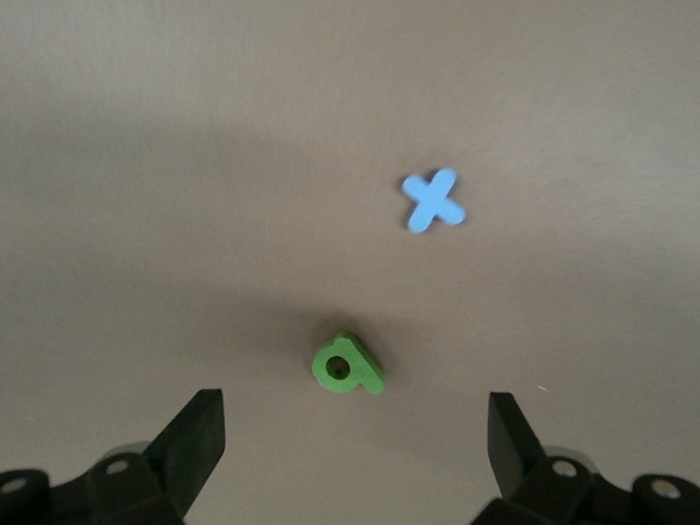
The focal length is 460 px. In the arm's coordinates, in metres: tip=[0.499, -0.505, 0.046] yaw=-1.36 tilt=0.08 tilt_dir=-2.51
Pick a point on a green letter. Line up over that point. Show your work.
Green letter: pixel (345, 367)
Spot straight below the gripper: (358, 368)
Gap right in the image ≈ -0.006 m
Gap up in the image ≈ -0.003 m
Image right, in the arm's axes = (cos(yaw), sin(yaw)) = (cos(-1.36), sin(-1.36)) = (0.209, -0.978)
Image up, in the arm's axes = (-sin(yaw), cos(yaw)) = (0.978, 0.209)
Move = gap right × image right + gap up × image up = -0.006 × (0.209, -0.978) + (-0.003) × (0.978, 0.209) = (-0.004, 0.005) m
New position = tip + move = (0.499, -0.505) + (-0.004, 0.005) = (0.495, -0.500) m
Distance to move = √((-0.004)² + 0.005²) = 0.006 m
Lined up before moving (within 0.02 m)? 0.006 < 0.02, so yes
